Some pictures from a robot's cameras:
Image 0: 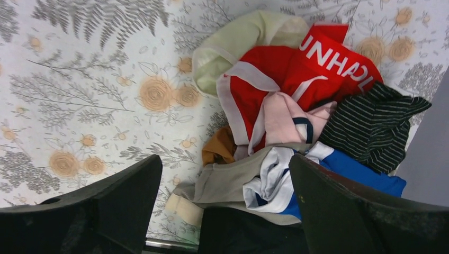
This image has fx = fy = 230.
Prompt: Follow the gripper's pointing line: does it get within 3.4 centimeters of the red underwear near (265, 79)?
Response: nope

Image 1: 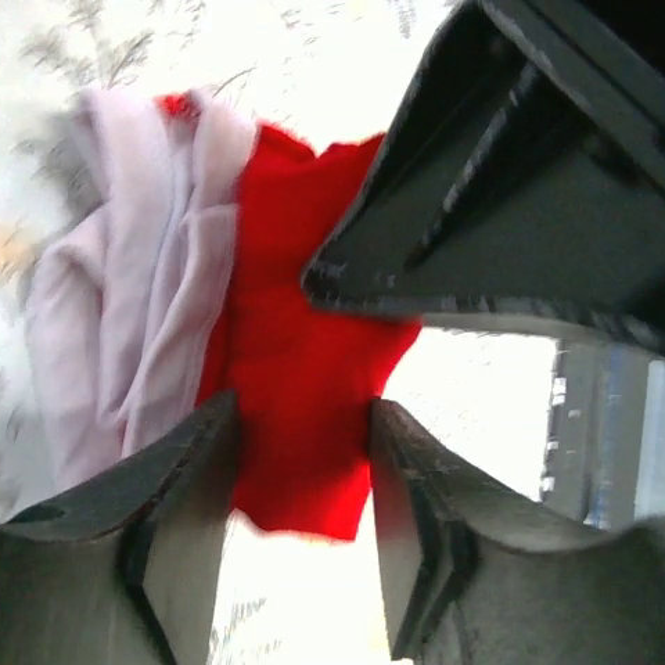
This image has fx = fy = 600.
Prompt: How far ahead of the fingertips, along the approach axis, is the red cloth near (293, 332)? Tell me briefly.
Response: About 1.5 centimeters, forward only.

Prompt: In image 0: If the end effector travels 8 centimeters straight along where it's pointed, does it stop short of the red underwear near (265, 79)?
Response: yep

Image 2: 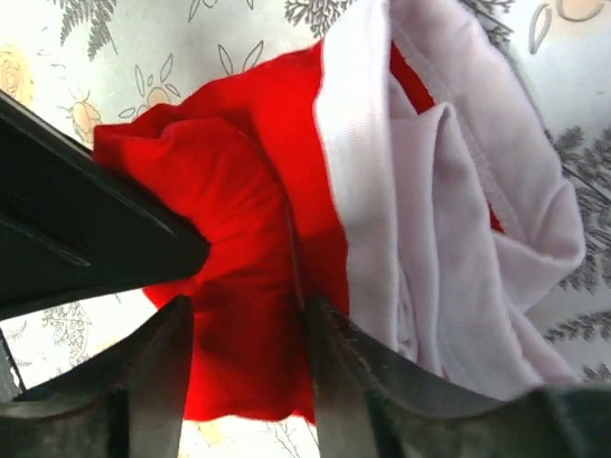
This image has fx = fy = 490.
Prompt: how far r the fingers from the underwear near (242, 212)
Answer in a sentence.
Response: I'd put it at 3.1 centimeters.

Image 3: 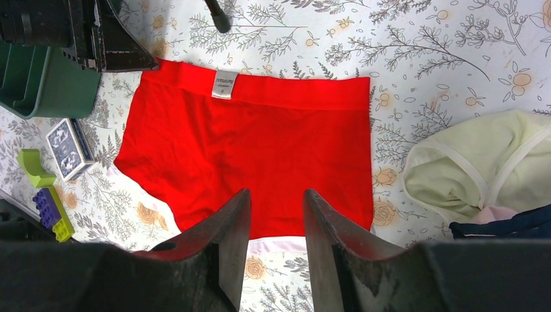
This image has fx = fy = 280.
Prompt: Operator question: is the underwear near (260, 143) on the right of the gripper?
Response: nope

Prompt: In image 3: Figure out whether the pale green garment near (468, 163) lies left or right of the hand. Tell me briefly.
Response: Right for the pale green garment near (468, 163).

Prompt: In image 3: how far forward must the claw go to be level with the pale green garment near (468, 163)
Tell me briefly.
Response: 7.7 centimeters ahead.

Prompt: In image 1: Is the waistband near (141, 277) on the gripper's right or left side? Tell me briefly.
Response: Left!

